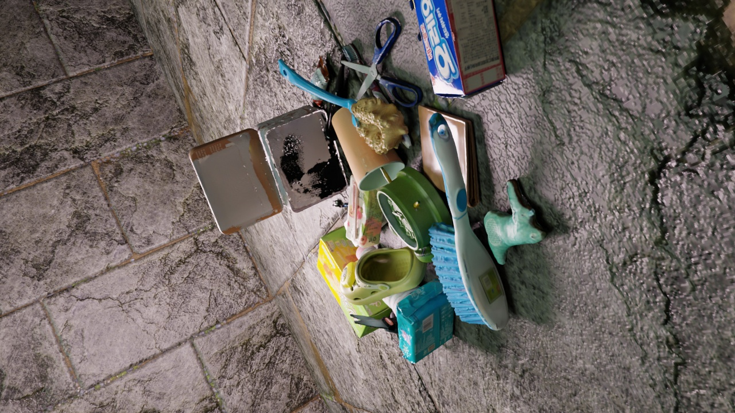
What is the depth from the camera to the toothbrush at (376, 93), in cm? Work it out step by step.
Edges: (343, 45), (409, 148)
Real size across the view ≈ 17.8 cm
Apparent size = sqrt((409 - 343)^2 + (148 - 45)^2) = 122 px
Focal length ≈ 530 px
Depth = focal length * real size / apparent size = 530 * 17.8 / 122 = 77.3 cm
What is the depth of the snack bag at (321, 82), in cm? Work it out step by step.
Edges: (325, 61), (312, 102)
Real size across the view ≈ 7.5 cm
Apparent size = sqrt((325 - 312)^2 + (102 - 61)^2) = 43 px
Depth = focal length * real size / apparent size = 530 * 7.5 / 43 = 92.4 cm
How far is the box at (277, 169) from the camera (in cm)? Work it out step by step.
Edges: (204, 195), (336, 146)
Real size across the view ≈ 26.8 cm
Apparent size = sqrt((336 - 204)^2 + (195 - 146)^2) = 141 px
Depth = focal length * real size / apparent size = 530 * 26.8 / 141 = 100.7 cm
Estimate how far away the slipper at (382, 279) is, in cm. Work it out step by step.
Edges: (342, 293), (426, 264)
Real size across the view ≈ 15.1 cm
Apparent size = sqrt((426 - 342)^2 + (293 - 264)^2) = 89 px
Depth = focal length * real size / apparent size = 530 * 15.1 / 89 = 89.9 cm
